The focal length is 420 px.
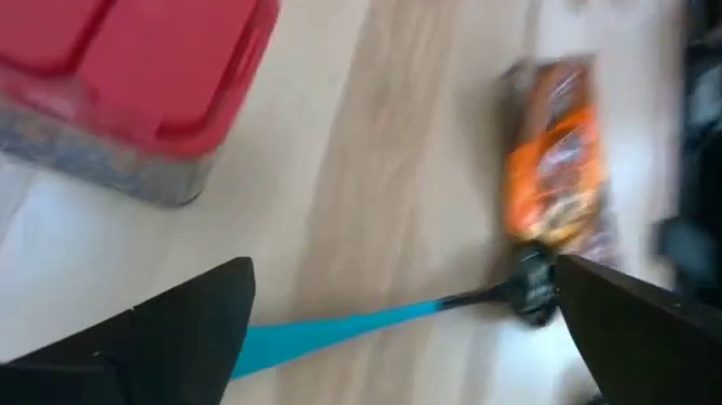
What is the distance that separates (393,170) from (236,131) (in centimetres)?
6.9

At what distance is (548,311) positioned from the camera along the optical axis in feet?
0.64

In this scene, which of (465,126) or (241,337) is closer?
(241,337)

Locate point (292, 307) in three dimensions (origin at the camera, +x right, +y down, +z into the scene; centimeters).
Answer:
(-2.6, 4.1, 16.2)

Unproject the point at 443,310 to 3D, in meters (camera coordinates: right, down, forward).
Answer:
(0.036, 0.047, 0.182)

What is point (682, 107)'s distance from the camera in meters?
0.29

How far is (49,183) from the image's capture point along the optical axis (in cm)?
13.6

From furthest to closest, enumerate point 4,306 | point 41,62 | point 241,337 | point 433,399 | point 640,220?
point 640,220 > point 433,399 > point 4,306 > point 241,337 > point 41,62

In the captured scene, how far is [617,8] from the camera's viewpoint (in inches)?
10.90

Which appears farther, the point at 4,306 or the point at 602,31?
the point at 602,31

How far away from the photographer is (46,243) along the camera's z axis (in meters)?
0.13

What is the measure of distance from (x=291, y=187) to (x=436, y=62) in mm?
100

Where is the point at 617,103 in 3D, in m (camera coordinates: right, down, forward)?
(0.165, -0.064, 0.261)

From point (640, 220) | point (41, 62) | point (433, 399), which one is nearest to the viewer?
point (41, 62)

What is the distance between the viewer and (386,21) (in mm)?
199

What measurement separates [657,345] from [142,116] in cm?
10.1

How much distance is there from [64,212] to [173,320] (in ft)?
0.31

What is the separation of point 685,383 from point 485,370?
13.5 cm

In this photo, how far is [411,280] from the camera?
18.4 centimetres

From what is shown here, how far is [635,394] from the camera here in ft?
0.26

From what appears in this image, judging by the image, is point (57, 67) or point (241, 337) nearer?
point (57, 67)

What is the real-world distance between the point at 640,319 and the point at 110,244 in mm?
151

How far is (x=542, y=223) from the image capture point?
0.675ft
